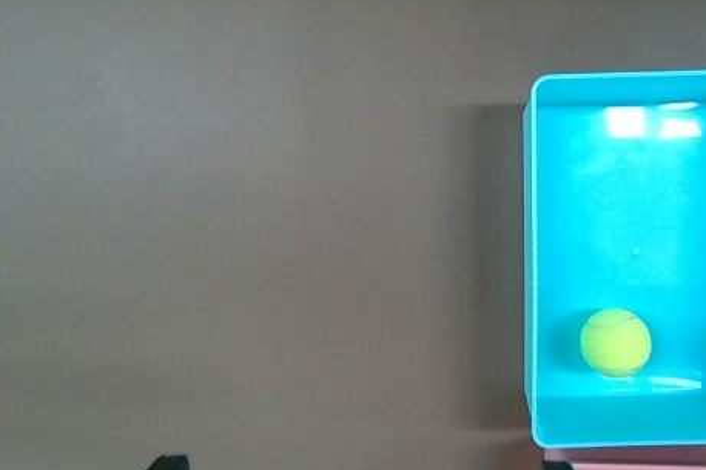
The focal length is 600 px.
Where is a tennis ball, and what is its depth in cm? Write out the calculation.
Position in the image: (615, 339)
Edges: (580, 342), (651, 342)
Span in pixels = 651 - 580 = 71 px
True span ≈ 6.5 cm
Distance = focal length * true span / span in pixels = 600 * 6.5 / 71 = 54.9 cm
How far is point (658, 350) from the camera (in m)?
0.608
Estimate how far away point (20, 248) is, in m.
0.613
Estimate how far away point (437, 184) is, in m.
0.593
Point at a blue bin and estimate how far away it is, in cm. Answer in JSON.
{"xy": [674, 184], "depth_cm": 58.7}
